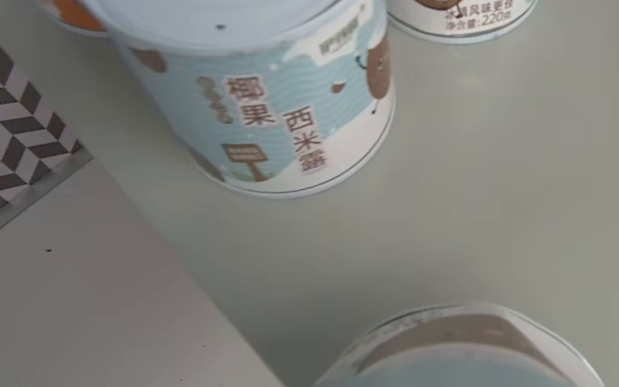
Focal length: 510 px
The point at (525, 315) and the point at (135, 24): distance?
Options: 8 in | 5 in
5 in
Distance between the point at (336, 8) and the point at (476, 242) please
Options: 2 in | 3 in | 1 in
3 in
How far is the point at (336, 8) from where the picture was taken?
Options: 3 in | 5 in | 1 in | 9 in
5 in
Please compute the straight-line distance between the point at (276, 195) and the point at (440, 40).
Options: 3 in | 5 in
3 in
